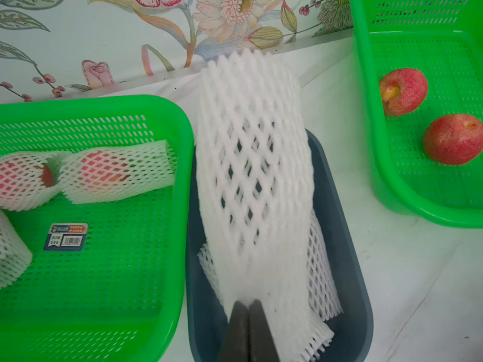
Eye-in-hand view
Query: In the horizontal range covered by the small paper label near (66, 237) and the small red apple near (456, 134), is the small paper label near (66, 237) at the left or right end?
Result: left
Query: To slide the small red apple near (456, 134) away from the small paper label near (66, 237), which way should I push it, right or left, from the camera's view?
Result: right
